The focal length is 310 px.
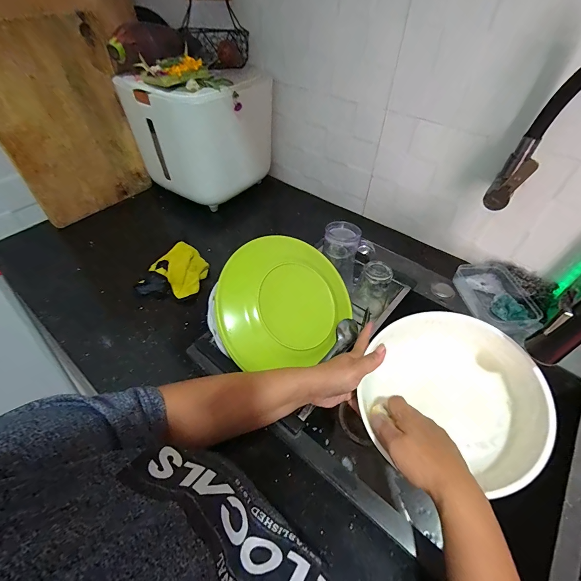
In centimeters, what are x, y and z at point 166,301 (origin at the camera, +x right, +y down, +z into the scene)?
(-22.4, 2.0, 55.8)

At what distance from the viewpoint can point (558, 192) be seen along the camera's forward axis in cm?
48.8

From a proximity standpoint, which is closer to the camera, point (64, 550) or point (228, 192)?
point (64, 550)

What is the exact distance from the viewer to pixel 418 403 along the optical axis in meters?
0.44

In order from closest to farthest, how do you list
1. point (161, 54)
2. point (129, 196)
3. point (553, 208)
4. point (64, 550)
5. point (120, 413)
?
point (64, 550), point (120, 413), point (553, 208), point (161, 54), point (129, 196)

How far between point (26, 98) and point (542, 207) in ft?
2.99

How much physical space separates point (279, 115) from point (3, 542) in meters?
0.80

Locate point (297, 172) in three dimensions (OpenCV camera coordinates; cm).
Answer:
(1.9, -30.0, 79.1)

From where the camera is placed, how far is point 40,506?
19.2cm

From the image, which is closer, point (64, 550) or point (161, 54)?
point (64, 550)

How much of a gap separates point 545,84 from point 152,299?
0.69 meters

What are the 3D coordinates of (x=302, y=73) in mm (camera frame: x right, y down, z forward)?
(25, -465, 662)

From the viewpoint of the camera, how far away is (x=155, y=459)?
0.28 metres

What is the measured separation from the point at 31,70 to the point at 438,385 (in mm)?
826

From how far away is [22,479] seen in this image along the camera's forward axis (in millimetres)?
195

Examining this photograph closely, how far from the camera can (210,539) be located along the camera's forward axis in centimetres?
23.5

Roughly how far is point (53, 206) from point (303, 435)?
2.305 feet

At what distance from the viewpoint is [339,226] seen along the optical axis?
569 millimetres

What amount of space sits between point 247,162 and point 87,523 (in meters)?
0.74

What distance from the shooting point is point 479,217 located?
581 millimetres

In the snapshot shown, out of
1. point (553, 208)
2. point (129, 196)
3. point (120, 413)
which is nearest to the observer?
point (120, 413)

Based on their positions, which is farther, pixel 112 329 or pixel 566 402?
pixel 112 329

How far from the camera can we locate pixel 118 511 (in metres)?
0.22
